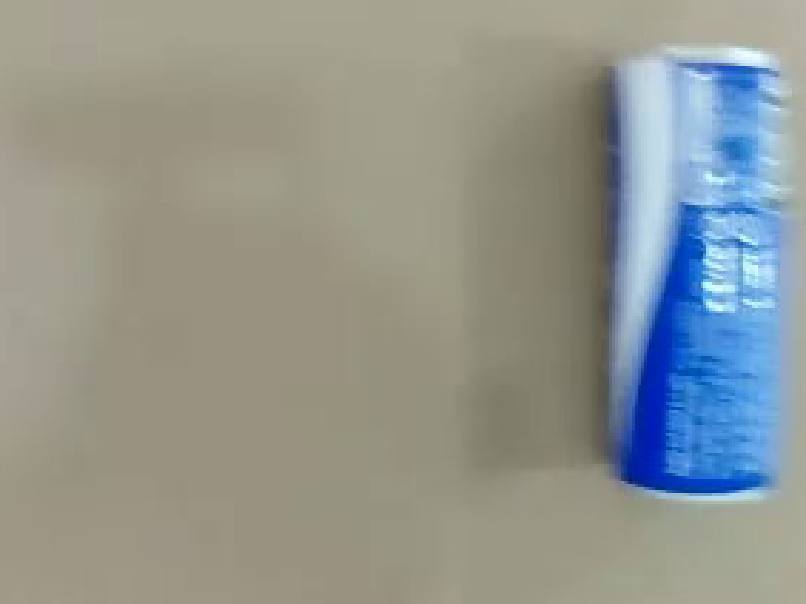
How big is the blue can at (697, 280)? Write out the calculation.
Actual size: about 13.2 cm
Endpoints: (697, 49), (697, 497)
Size in pixels = 497 - 49 = 448 px
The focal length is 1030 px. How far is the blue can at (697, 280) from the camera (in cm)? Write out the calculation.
Distance = focal length * actual size / size in pixels = 1030 * 13.2 / 448 = 30.3 cm
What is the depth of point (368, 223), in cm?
30.1
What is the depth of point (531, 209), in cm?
31.7
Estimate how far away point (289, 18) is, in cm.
27.9
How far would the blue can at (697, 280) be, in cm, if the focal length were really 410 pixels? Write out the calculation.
Distance = focal length * actual size / size in pixels = 410 * 13.2 / 448 = 12.1 cm
